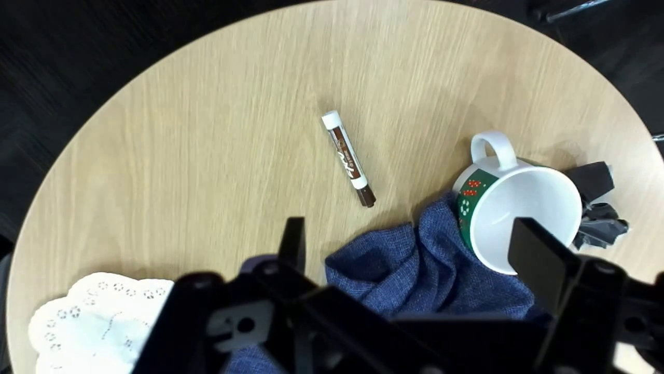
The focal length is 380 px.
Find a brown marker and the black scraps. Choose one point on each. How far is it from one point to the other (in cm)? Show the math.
Brown marker: at (348, 159), depth ≈ 41.7 cm
Black scraps: at (591, 179), depth ≈ 43.2 cm
Difference in the image plane ≈ 27.6 cm
Depth difference = 43.2 − 41.7 = 1.5 cm
Distance = √(difference in the image plane² + depth difference²) = √(27.6² + 1.5²) = 27.6 cm
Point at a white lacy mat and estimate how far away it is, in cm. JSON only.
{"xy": [88, 326], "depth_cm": 45.0}
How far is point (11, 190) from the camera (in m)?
1.099
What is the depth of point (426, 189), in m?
0.456
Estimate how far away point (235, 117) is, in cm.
40.3
